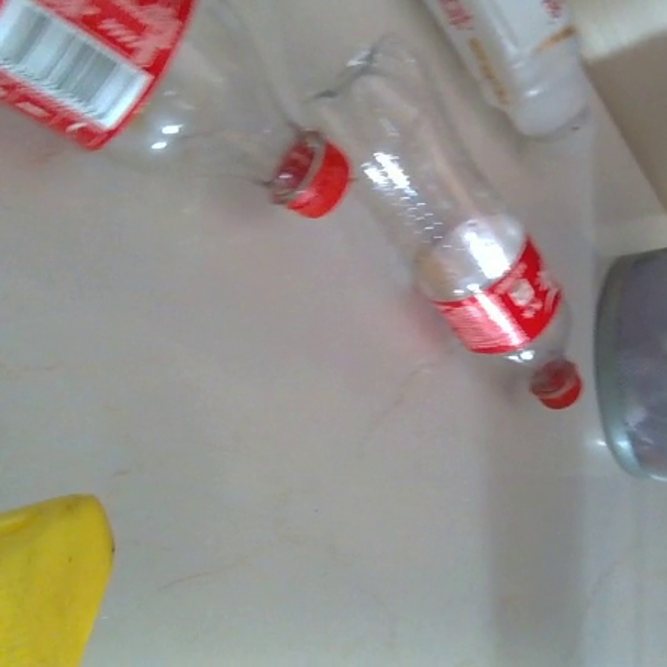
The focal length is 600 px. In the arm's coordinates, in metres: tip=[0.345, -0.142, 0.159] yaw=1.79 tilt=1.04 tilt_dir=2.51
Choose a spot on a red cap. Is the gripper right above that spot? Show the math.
Red cap: at (557, 382)
Going straight down, the gripper lands at: (43, 465)
Offset right in the picture ≈ 0.270 m
Offset up in the picture ≈ 0.028 m
Picture right, in the arm's axes = (cos(yaw), sin(yaw)) = (cos(1.79), sin(1.79)) = (-0.217, 0.976)
Picture up, in the arm's axes = (-sin(yaw), cos(yaw)) = (-0.976, -0.217)
Move = offset right × picture right + offset up × picture up = 0.270 × (-0.217, 0.976) + 0.028 × (-0.976, -0.217) = (-0.086, 0.257) m
Goal = tip + move = (0.345, -0.142) + (-0.086, 0.257) = (0.259, 0.115) m
Distance to move = √((-0.086)² + 0.257²) = 0.271 m
Lined up (within 0.02 m)? 0.271 ≥ 0.02, so no
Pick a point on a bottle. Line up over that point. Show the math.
Bottle: at (476, 261)
Going straight down, the gripper lands at: (43, 465)
Offset right in the picture ≈ 0.163 m
Offset up in the picture ≈ 0.084 m
Picture right, in the arm's axes = (cos(yaw), sin(yaw)) = (cos(1.79), sin(1.79)) = (-0.217, 0.976)
Picture up, in the arm's axes = (-sin(yaw), cos(yaw)) = (-0.976, -0.217)
Move = offset right × picture right + offset up × picture up = 0.163 × (-0.217, 0.976) + 0.084 × (-0.976, -0.217) = (-0.117, 0.141) m
Goal = tip + move = (0.345, -0.142) + (-0.117, 0.141) = (0.228, -0.001) m
Distance to move = √((-0.117)² + 0.141²) = 0.183 m
Lined up before moving (within 0.02 m)? 0.183 ≥ 0.02, so no
